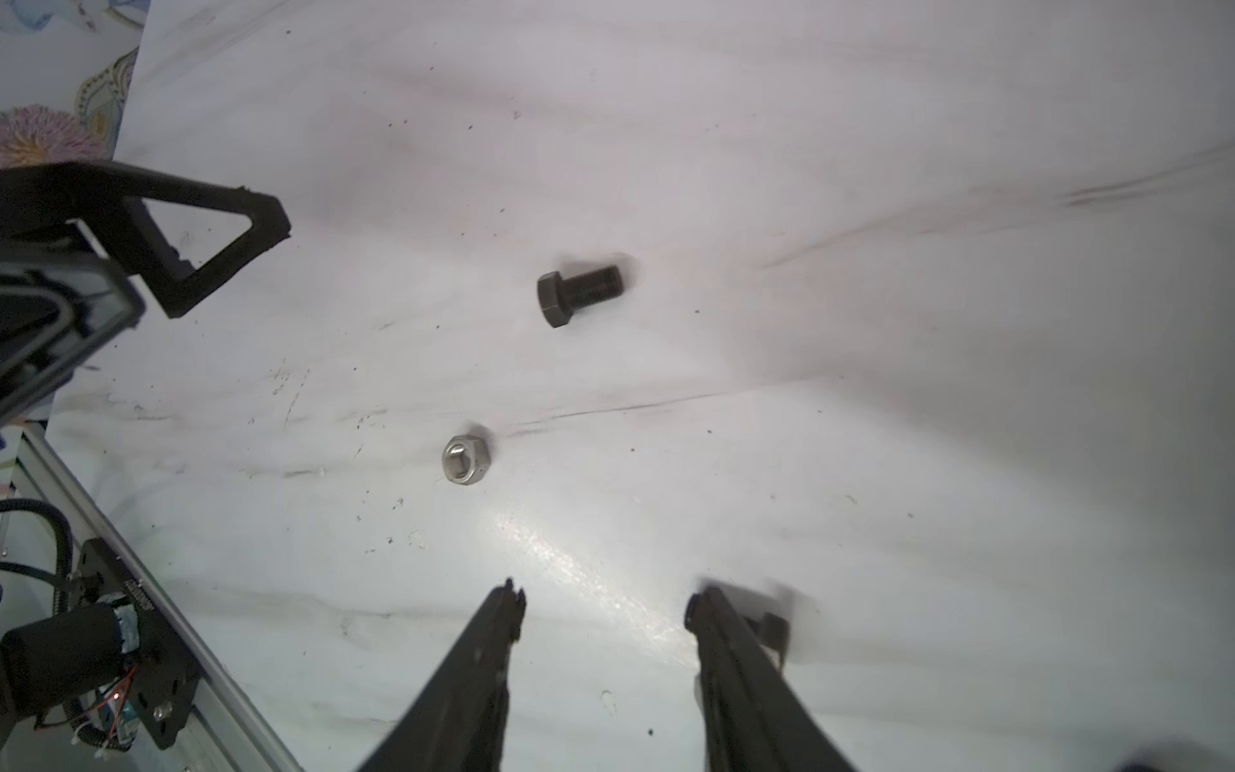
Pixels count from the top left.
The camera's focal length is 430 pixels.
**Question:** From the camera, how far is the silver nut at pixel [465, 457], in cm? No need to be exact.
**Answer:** About 24 cm.

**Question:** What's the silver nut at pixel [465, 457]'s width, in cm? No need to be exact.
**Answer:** About 3 cm.

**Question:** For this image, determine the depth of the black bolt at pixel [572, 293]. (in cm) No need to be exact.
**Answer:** About 21 cm.

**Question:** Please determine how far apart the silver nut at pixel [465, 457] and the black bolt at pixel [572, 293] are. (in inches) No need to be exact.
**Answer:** About 4 in.

